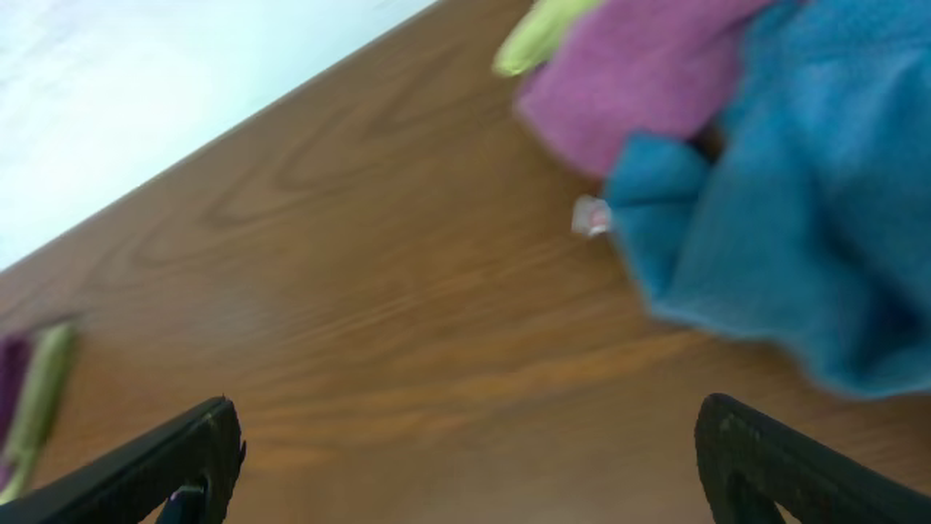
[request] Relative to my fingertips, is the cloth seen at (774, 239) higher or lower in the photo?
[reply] higher
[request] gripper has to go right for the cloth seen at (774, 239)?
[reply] yep
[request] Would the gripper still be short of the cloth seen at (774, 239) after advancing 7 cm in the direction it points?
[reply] yep
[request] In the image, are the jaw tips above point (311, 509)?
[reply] yep
